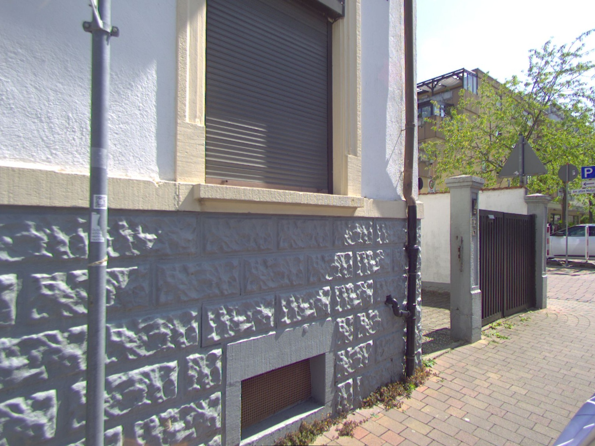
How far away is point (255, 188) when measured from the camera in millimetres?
2315

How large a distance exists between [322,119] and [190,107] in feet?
3.87

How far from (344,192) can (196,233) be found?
1.34 m

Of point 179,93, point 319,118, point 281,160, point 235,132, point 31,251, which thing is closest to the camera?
point 31,251

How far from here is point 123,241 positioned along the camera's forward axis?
174cm

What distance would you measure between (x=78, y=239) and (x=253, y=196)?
89 centimetres

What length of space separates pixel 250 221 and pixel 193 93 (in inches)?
29.9

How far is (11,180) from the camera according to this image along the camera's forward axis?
4.79ft

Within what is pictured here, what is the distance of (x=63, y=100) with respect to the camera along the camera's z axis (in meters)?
1.51

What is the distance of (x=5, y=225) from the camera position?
1.44 metres

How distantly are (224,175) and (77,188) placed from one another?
2.72 feet

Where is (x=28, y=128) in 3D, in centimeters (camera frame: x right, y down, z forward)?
(-111, -38, 153)

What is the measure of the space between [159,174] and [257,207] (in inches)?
22.9

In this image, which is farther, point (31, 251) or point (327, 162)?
point (327, 162)

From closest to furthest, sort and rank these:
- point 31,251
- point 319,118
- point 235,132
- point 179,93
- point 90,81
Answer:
point 31,251 → point 90,81 → point 179,93 → point 235,132 → point 319,118

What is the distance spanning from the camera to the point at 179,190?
193cm

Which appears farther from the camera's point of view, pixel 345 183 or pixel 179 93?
pixel 345 183

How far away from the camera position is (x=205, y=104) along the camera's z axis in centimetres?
215

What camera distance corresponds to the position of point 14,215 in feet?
4.84

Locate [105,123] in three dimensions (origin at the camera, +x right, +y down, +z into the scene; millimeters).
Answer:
(-903, -451, 1740)

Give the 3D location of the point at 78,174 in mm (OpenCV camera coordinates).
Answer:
(-969, -210, 1645)

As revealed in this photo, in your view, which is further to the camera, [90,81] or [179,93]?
[179,93]

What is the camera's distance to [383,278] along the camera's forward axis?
28.1 ft
